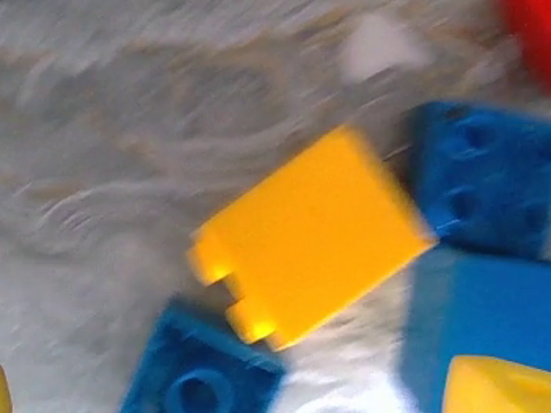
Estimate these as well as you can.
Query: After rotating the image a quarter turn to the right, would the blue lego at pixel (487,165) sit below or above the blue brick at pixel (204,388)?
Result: Below
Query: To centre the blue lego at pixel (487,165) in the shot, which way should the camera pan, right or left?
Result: Right
